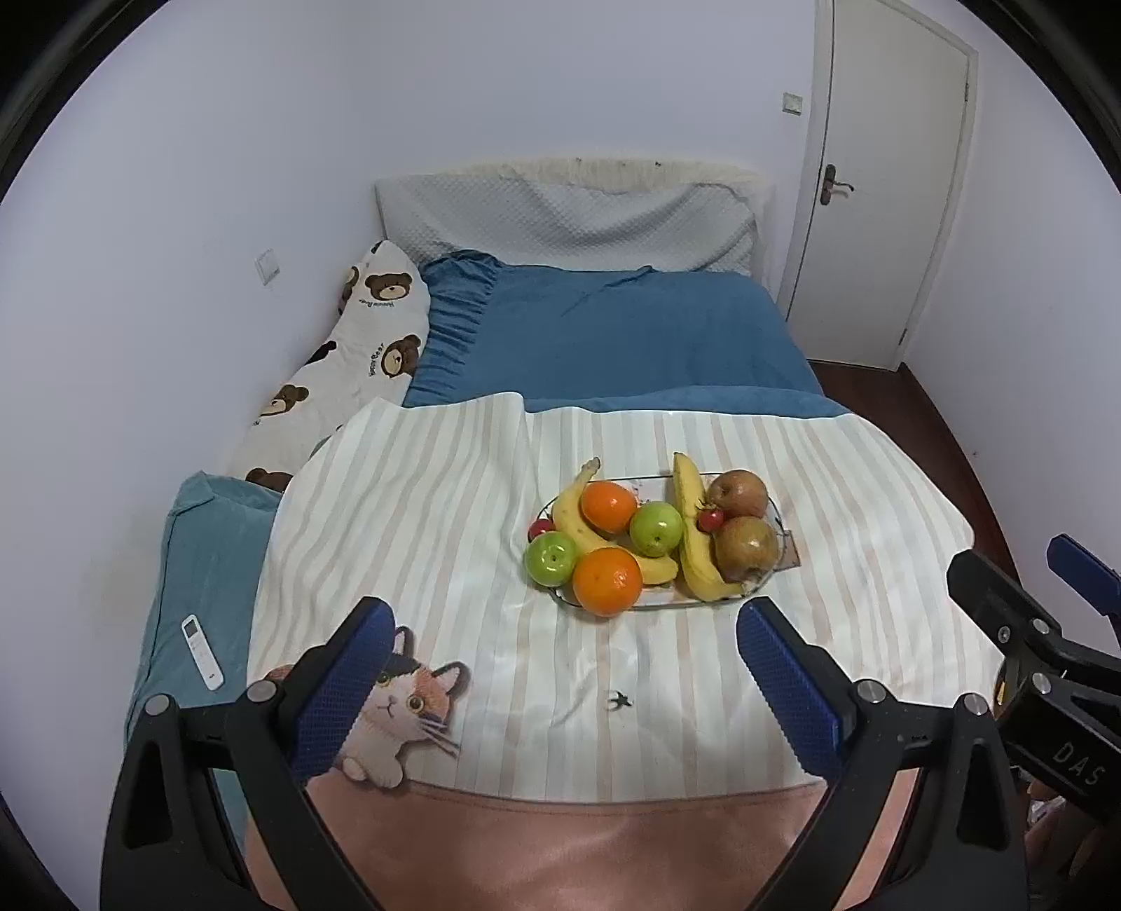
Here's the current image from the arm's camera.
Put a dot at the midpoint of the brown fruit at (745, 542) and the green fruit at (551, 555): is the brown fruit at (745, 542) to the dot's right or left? right
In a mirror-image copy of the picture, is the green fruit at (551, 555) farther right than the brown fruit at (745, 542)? yes
